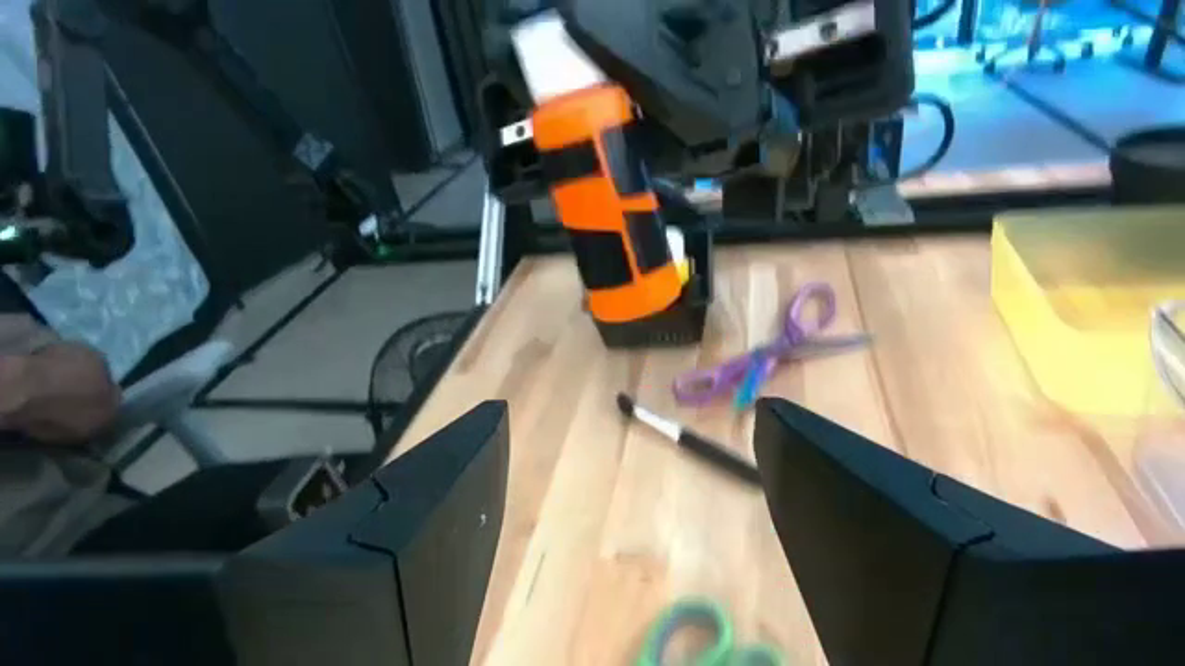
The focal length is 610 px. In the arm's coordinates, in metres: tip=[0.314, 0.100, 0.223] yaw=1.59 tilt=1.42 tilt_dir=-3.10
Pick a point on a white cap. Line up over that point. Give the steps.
White cap: pixel (554, 60)
Spot straight below the gripper: below the picture
Error right in the picture ≈ -0.011 m
Error up in the picture ≈ 0.118 m
Picture right, in the arm's axes = (cos(yaw), sin(yaw)) = (cos(1.59), sin(1.59)) = (-0.019, 1.000)
Picture up, in the arm's axes = (-sin(yaw), cos(yaw)) = (-1.000, -0.019)
Move = error right × picture right + error up × picture up = -0.011 × (-0.019, 1.000) + 0.118 × (-1.000, -0.019) = (-0.118, -0.013) m
New position = tip + move = (0.314, 0.100) + (-0.118, -0.013) = (0.196, 0.087) m
Distance to move = √((-0.118)² + (-0.013)²) = 0.119 m
Lined up before moving (within 0.02 m)? 0.119 ≥ 0.02, so no
